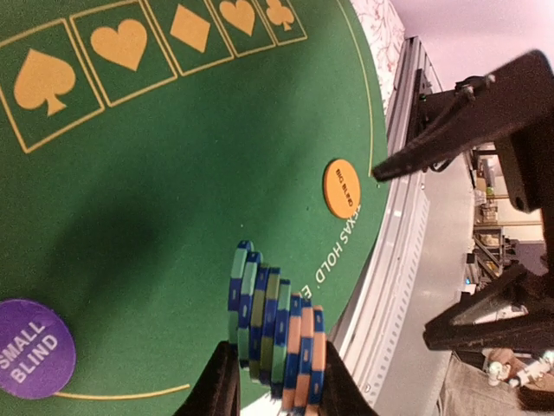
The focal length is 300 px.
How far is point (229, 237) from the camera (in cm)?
16.4
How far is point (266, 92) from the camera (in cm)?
18.9
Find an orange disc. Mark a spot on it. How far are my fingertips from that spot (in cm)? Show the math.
Where the fingertips would meet: pixel (275, 353), depth ~ 9.4 cm
Orange disc: pixel (342, 188), depth ~ 23.8 cm
Forward = object depth - fingertip depth = 23.8 - 9.4 = 14.4 cm
Right of the fingertips ~ 5.5 cm
Down from the fingertips ~ -6.4 cm
Distance = sqrt(forward**2 + right**2 + down**2) = sqrt(14.4**2 + 5.5**2 + (-6.4)**2) = 16.7 cm
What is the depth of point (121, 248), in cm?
12.2
